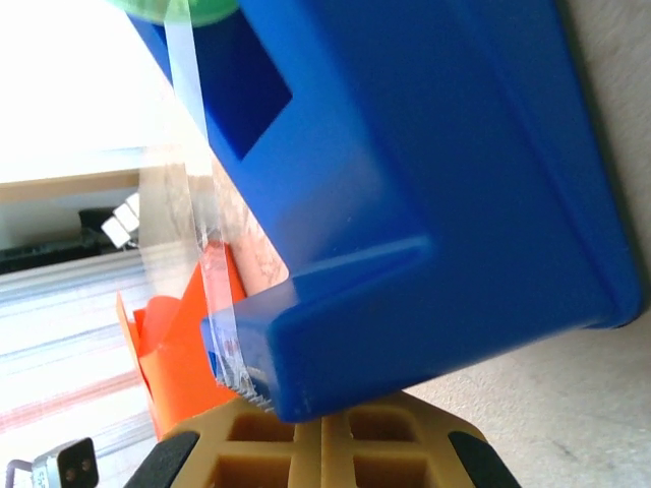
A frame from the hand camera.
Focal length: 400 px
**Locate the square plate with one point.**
not in this picture

